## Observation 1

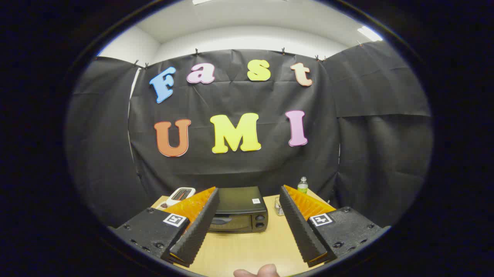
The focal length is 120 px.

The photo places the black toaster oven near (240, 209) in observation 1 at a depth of 40.7 centimeters.
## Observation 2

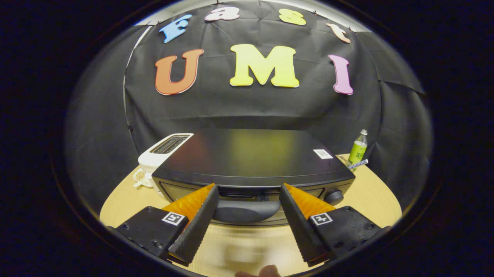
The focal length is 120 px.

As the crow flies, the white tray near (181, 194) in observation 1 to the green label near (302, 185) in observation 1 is 68.3 centimeters.
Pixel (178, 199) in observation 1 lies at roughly 47.8 centimeters from the camera.
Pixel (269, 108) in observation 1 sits 92.6 centimeters from the camera.
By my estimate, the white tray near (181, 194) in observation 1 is 54.0 centimeters from the camera.
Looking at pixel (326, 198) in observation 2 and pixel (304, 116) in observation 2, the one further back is pixel (304, 116) in observation 2.
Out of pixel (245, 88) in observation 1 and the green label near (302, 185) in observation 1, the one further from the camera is pixel (245, 88) in observation 1.
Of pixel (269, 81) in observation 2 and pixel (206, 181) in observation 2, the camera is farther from pixel (269, 81) in observation 2.
